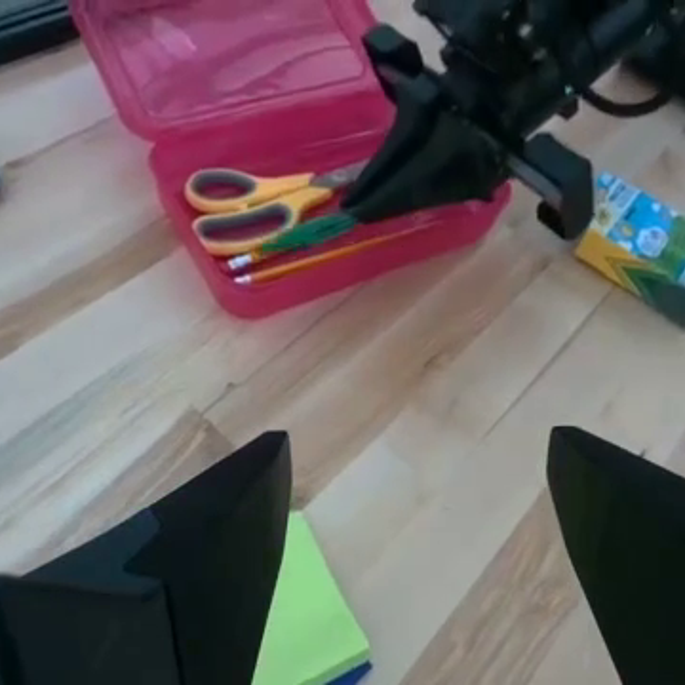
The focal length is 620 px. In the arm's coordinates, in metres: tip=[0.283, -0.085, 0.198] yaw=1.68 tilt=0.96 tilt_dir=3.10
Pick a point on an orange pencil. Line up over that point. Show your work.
Orange pencil: at (301, 265)
Going straight down, the gripper lands at: (292, 638)
Offset right in the picture: about -0.008 m
Offset up in the picture: about 0.205 m
Picture right, in the arm's axes = (cos(yaw), sin(yaw)) = (cos(1.68), sin(1.68)) = (-0.109, 0.994)
Picture up, in the arm's axes = (-sin(yaw), cos(yaw)) = (-0.994, -0.109)
Move = offset right * picture right + offset up * picture up = -0.008 * (-0.109, 0.994) + 0.205 * (-0.994, -0.109) = (-0.203, -0.030) m
New position = tip + move = (0.283, -0.085) + (-0.203, -0.030) = (0.080, -0.115) m
Distance to move = sqrt((-0.203)^2 + (-0.030)^2) = 0.205 m
Lined up before moving (within 0.02 m)? 0.205 >= 0.02, so no
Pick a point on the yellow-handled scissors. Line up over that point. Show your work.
Yellow-handled scissors: at (254, 215)
Going straight down, the gripper lands at: (292, 638)
Offset right in the picture: about -0.041 m
Offset up in the picture: about 0.252 m
Picture right, in the arm's axes = (cos(yaw), sin(yaw)) = (cos(1.68), sin(1.68)) = (-0.109, 0.994)
Picture up, in the arm's axes = (-sin(yaw), cos(yaw)) = (-0.994, -0.109)
Move = offset right * picture right + offset up * picture up = -0.041 * (-0.109, 0.994) + 0.252 * (-0.994, -0.109) = (-0.246, -0.068) m
New position = tip + move = (0.283, -0.085) + (-0.246, -0.068) = (0.037, -0.153) m
Distance to move = sqrt((-0.246)^2 + (-0.068)^2) = 0.255 m
Lined up before moving (within 0.02 m)? 0.255 >= 0.02, so no
